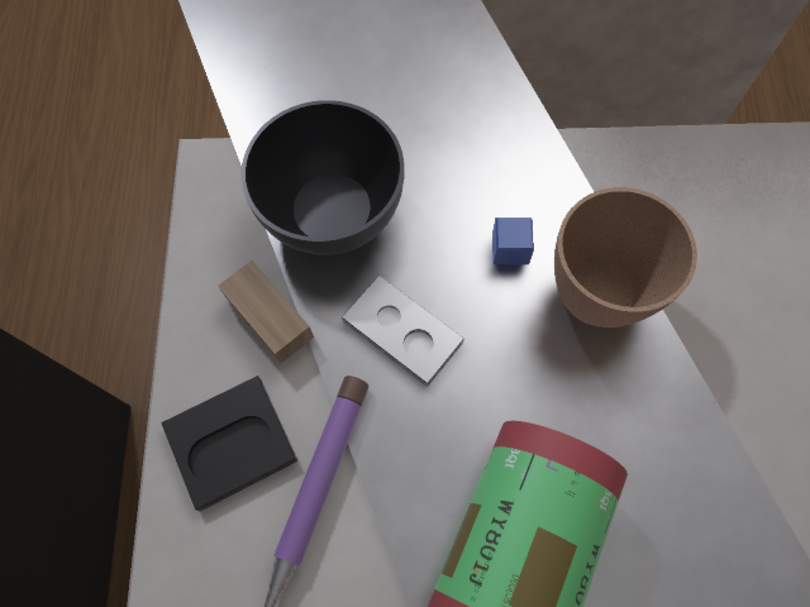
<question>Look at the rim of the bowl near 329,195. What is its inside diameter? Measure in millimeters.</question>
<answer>92 millimetres</answer>
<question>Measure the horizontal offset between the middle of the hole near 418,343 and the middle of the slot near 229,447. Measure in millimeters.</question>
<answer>126 millimetres</answer>
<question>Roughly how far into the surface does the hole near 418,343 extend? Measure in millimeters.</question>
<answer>5 millimetres</answer>
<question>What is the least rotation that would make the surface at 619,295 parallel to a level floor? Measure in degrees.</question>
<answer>0 deg</answer>
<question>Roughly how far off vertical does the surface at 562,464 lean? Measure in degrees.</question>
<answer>87 deg</answer>
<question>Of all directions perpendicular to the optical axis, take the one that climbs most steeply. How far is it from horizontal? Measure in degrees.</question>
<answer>21 deg</answer>
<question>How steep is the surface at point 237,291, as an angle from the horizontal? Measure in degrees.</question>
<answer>0 deg</answer>
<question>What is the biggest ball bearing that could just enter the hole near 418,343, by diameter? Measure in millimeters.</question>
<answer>18 millimetres</answer>
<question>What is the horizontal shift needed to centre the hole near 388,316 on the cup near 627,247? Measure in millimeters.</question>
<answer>134 millimetres</answer>
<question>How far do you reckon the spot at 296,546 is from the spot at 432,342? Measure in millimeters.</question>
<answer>142 millimetres</answer>
